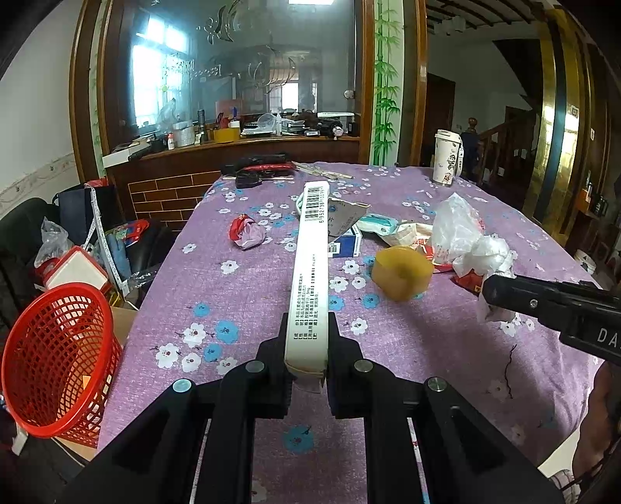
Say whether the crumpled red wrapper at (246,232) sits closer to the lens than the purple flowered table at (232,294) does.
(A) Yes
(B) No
(B)
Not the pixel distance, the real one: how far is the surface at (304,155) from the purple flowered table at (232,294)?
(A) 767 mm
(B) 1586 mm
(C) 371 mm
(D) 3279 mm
(A)
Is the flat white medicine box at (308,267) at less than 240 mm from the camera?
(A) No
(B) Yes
(B)
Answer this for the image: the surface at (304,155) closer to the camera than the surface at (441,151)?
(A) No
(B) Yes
(A)
